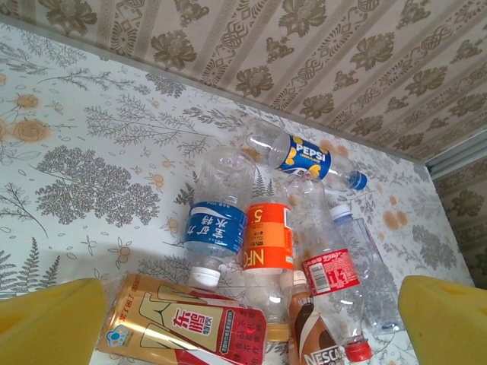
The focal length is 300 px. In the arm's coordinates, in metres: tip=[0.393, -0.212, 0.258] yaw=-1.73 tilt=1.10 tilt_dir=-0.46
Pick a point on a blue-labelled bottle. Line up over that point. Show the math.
Blue-labelled bottle: at (217, 228)
Where the gripper would land: (134, 337)
Gap right in the image ≈ 0.062 m
Gap up in the image ≈ 0.102 m
Image right, in the arm's axes = (cos(yaw), sin(yaw)) = (cos(-1.73), sin(-1.73)) = (-0.159, -0.987)
Image up, in the arm's axes = (-sin(yaw), cos(yaw)) = (0.987, -0.159)
Move = gap right * image right + gap up * image up = 0.062 * (-0.159, -0.987) + 0.102 * (0.987, -0.159) = (0.091, -0.077) m
Goal = tip + move = (0.393, -0.212) + (0.091, -0.077) = (0.484, -0.289) m
Distance to move = sqrt(0.091^2 + (-0.077)^2) = 0.119 m
Already lined up (within 0.02 m)? 0.119 >= 0.02, so no
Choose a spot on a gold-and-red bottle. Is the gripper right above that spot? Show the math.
Gold-and-red bottle: at (190, 323)
Where the gripper would land: (134, 337)
Gap right in the image ≈ 0.042 m
Gap up in the image ≈ 0.012 m
Image right, in the arm's axes = (cos(yaw), sin(yaw)) = (cos(-1.73), sin(-1.73)) = (-0.159, -0.987)
Image up, in the arm's axes = (-sin(yaw), cos(yaw)) = (0.987, -0.159)
Move = gap right * image right + gap up * image up = 0.042 * (-0.159, -0.987) + 0.012 * (0.987, -0.159) = (0.005, -0.043) m
Goal = tip + move = (0.393, -0.212) + (0.005, -0.043) = (0.398, -0.255) m
Distance to move = sqrt(0.005^2 + (-0.043)^2) = 0.043 m
Lined up (within 0.02 m)? 0.043 >= 0.02, so no
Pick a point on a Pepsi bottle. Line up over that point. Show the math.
Pepsi bottle: at (304, 156)
Where the gripper would land: (134, 337)
Gap right in the image ≈ 0.191 m
Gap up in the image ≈ 0.240 m
Image right, in the arm's axes = (cos(yaw), sin(yaw)) = (cos(-1.73), sin(-1.73)) = (-0.159, -0.987)
Image up, in the arm's axes = (-sin(yaw), cos(yaw)) = (0.987, -0.159)
Move = gap right * image right + gap up * image up = 0.191 * (-0.159, -0.987) + 0.240 * (0.987, -0.159) = (0.207, -0.227) m
Goal = tip + move = (0.393, -0.212) + (0.207, -0.227) = (0.600, -0.439) m
Distance to move = sqrt(0.207^2 + (-0.227)^2) = 0.307 m
Already lined up (within 0.02 m)? 0.307 >= 0.02, so no
